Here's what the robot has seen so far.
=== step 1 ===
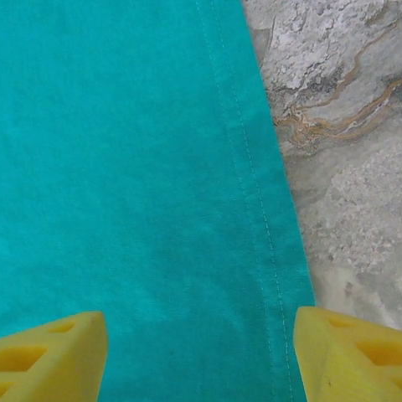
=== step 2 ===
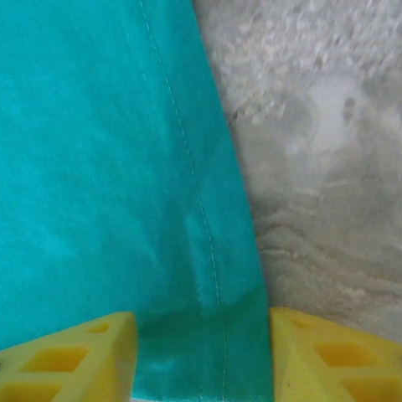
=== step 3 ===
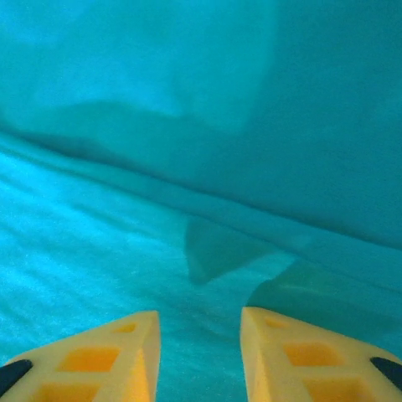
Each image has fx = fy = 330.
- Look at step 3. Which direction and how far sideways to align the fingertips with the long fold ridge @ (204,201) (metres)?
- Right 0.001 meters
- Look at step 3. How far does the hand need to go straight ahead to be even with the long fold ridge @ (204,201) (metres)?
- 0.010 meters
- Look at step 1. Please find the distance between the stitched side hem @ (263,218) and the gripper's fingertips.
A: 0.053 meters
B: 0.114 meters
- A
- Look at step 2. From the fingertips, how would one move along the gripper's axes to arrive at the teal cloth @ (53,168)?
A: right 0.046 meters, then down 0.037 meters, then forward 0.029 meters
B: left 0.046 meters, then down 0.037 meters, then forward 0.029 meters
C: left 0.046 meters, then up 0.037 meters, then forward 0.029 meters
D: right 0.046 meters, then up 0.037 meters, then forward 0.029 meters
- C
